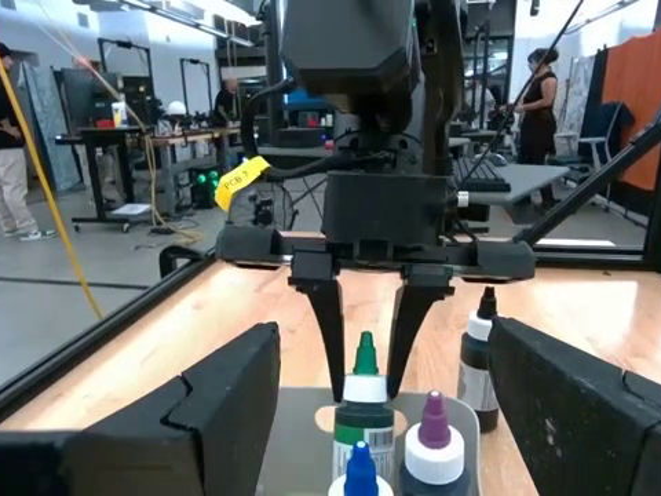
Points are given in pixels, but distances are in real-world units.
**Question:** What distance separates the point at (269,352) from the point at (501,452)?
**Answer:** 30.8cm.

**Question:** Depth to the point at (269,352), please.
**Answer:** 9.1cm.

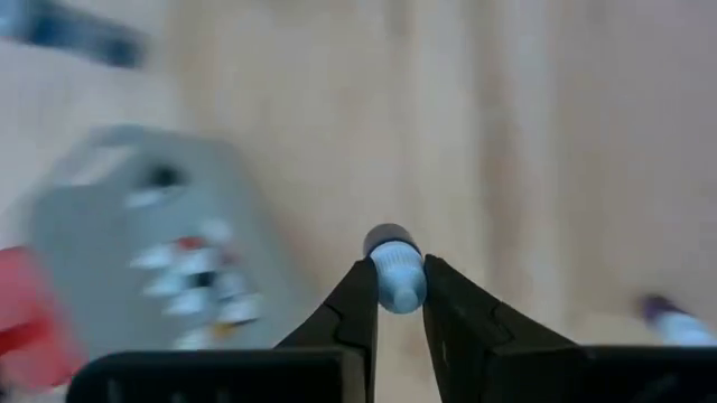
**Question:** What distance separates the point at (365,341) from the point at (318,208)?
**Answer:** 21.1cm.

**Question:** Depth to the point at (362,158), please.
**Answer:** 25.4cm.

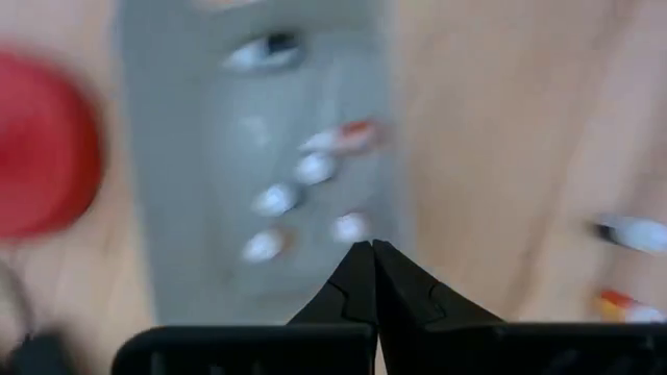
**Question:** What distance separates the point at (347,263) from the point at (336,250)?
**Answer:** 15.2cm.

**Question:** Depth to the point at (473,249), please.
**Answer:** 23.3cm.

